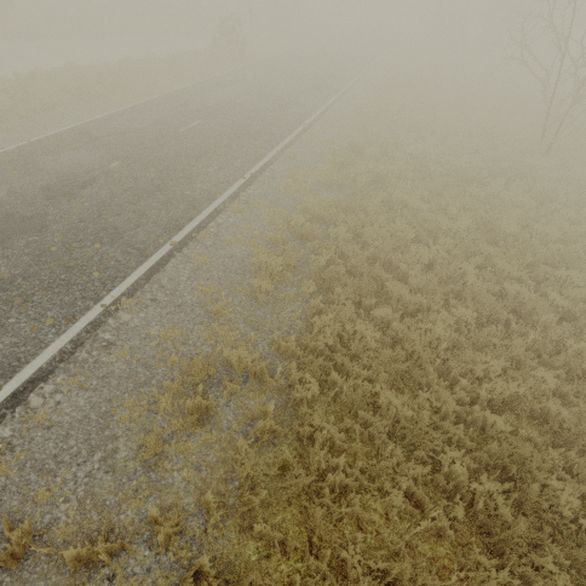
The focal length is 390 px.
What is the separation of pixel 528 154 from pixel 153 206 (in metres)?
15.9

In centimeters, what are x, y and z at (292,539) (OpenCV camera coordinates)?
(-1, 306, 469)

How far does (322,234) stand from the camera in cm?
1027

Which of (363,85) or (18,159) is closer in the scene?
(18,159)

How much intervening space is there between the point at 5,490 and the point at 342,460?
4.24 m

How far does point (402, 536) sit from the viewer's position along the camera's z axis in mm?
4779

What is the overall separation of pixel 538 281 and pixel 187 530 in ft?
31.8

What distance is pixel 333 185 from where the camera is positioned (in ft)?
41.5

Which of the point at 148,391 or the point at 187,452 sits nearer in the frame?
the point at 187,452

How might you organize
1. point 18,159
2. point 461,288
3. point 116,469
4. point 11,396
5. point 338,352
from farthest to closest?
point 18,159, point 461,288, point 338,352, point 11,396, point 116,469

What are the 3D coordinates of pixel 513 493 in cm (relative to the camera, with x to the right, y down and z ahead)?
(299, 272, 527)

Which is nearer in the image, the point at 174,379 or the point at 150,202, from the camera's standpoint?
the point at 174,379

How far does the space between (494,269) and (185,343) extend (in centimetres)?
763

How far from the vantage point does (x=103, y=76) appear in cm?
1883

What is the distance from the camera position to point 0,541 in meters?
4.13

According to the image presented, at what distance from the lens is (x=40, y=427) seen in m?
5.21

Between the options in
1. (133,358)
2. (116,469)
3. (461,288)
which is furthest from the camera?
(461,288)

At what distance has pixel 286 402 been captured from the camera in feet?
20.2

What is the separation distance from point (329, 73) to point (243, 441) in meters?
27.0

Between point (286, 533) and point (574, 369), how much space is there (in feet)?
19.7

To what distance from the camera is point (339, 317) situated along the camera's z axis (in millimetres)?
7524

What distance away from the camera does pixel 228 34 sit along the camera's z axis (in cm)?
2643
